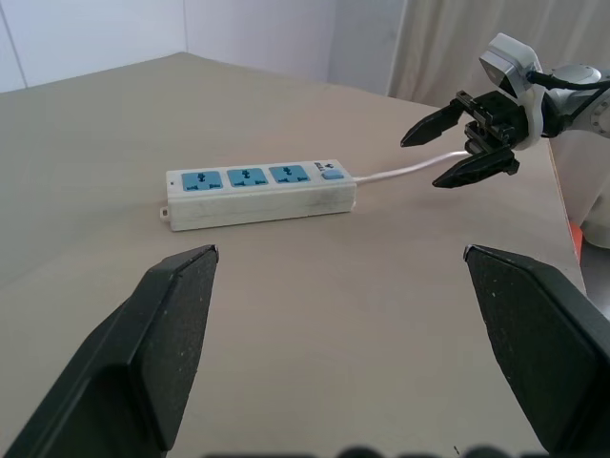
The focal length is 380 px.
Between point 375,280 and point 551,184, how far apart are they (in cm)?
34.4

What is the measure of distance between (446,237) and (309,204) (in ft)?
0.448

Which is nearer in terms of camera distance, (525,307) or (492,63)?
(525,307)

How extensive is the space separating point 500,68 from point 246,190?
0.836ft

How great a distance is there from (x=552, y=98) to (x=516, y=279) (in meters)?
0.366

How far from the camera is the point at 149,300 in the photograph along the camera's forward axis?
0.225 ft

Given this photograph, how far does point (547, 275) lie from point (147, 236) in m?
0.319

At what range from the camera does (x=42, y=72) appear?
0.638 m

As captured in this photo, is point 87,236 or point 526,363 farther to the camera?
point 87,236

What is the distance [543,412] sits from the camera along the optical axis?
0.230 ft

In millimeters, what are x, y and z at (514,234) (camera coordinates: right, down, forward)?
(212, 3, 379)

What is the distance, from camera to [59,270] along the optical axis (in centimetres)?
28.9

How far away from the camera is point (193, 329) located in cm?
8.3

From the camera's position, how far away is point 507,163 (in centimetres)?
36.7

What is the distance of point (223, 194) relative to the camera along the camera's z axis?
340mm

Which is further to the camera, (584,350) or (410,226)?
(410,226)

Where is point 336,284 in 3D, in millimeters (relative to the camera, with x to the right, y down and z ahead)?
(25, 42, 298)

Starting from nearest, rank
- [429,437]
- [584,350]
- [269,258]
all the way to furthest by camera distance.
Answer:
[584,350] < [429,437] < [269,258]

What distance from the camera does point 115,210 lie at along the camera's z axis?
1.181 feet

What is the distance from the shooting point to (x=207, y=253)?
9.5cm

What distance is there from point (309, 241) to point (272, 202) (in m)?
0.053

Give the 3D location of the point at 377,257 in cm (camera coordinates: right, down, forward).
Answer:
(6.4, 2.3, 33.1)

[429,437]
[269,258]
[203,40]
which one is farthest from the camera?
[203,40]
